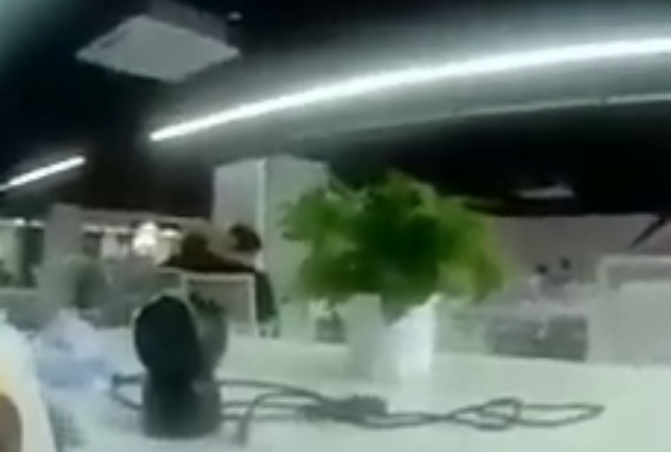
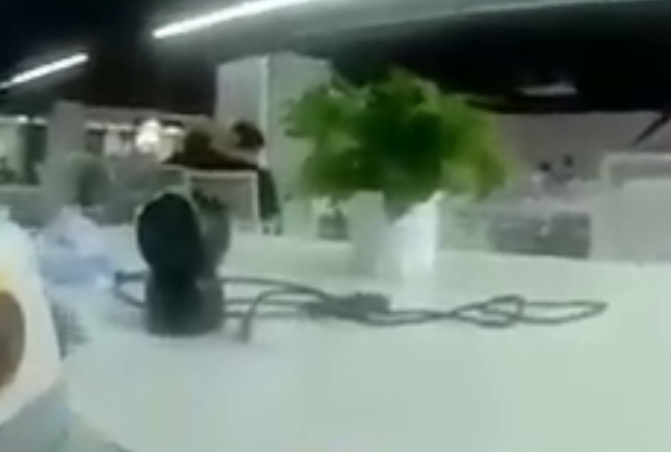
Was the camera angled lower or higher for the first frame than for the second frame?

higher

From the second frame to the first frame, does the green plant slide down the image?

yes

